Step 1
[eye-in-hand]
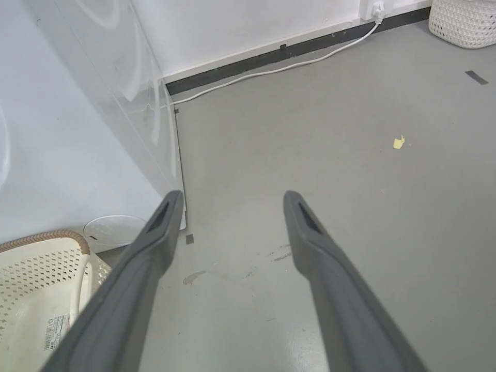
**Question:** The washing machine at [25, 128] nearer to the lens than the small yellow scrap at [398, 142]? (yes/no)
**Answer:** yes

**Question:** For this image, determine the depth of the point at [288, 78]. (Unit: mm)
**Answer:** 793 mm

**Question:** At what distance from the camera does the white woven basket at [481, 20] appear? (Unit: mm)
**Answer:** 682 mm

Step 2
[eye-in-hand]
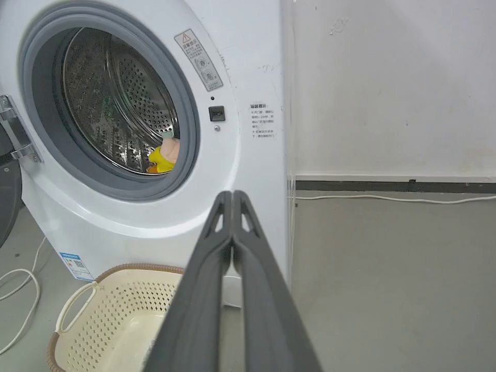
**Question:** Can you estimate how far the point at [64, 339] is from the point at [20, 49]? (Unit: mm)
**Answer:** 527 mm

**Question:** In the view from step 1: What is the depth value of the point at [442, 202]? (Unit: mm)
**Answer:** 506 mm

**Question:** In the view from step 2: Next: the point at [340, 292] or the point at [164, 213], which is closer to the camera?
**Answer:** the point at [164, 213]

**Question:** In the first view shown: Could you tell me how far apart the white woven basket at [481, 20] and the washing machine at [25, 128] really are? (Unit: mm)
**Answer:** 1037 mm

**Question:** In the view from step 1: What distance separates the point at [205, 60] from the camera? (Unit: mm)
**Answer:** 789 mm

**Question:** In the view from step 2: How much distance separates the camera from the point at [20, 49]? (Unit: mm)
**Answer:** 367 mm

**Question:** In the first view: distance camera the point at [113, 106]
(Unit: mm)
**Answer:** 300 mm

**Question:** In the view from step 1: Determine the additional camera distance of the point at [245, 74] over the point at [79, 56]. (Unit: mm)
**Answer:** 586 mm

